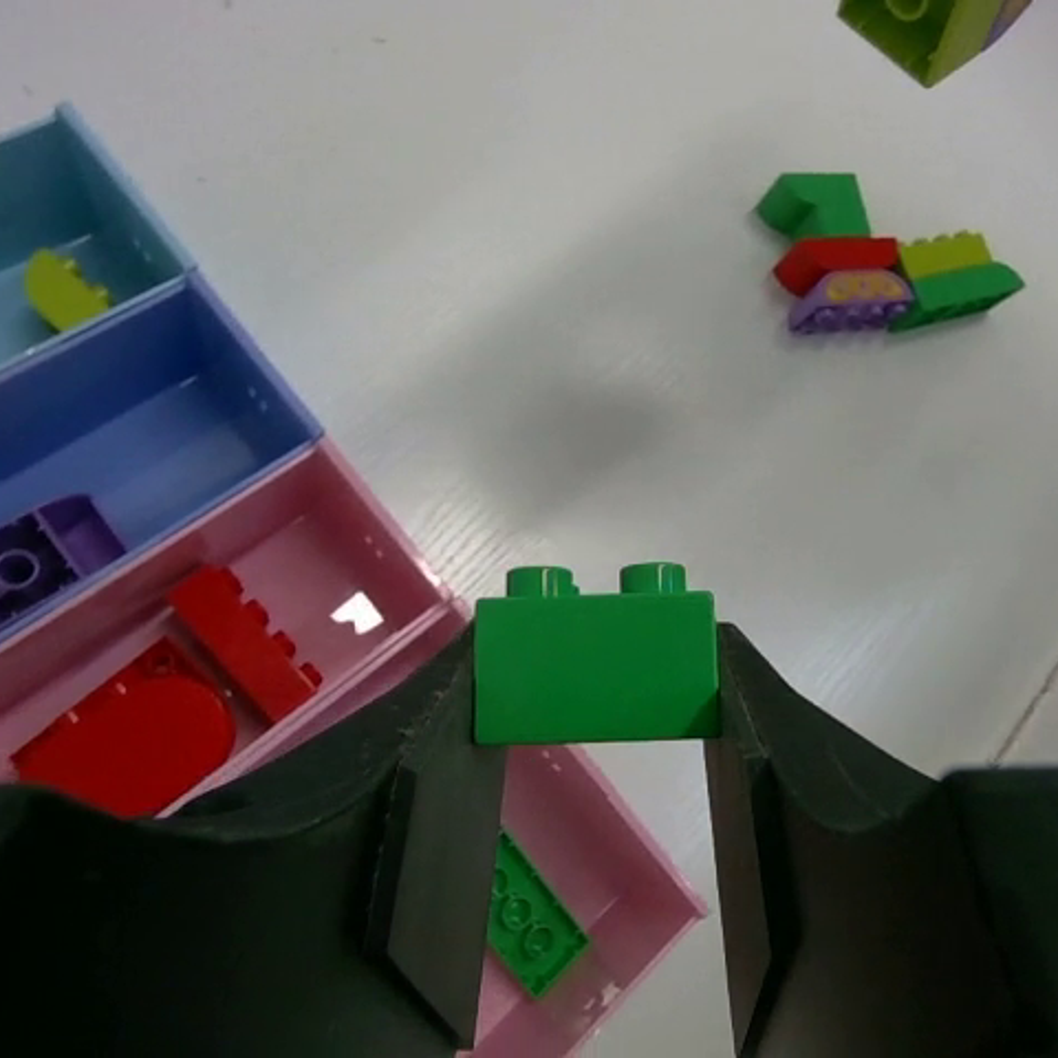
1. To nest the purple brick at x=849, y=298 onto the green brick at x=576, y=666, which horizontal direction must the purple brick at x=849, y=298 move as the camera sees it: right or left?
left
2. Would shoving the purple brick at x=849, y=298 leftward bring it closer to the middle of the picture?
yes
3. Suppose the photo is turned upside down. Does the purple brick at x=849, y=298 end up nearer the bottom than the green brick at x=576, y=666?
yes
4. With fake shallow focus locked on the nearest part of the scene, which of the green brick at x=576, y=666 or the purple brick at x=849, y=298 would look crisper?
the green brick
